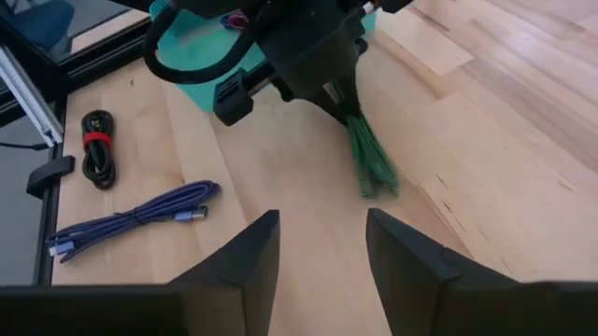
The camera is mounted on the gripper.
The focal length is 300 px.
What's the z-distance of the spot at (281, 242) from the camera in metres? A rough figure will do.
~0.25 m
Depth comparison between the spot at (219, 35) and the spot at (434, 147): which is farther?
The spot at (219, 35)
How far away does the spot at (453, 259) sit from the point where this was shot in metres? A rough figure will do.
~0.07 m
